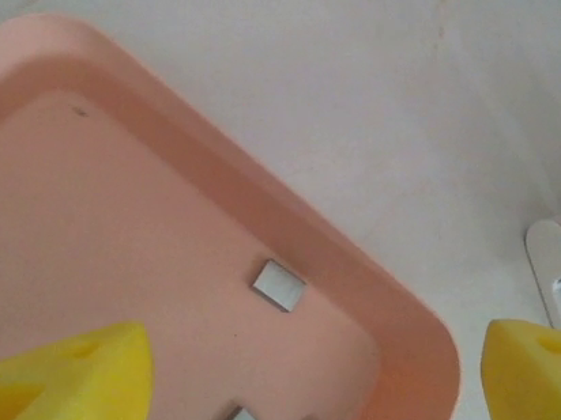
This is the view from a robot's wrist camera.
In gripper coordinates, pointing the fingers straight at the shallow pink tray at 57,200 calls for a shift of 88 mm left and 23 mm down.
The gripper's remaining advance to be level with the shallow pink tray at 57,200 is 86 mm.
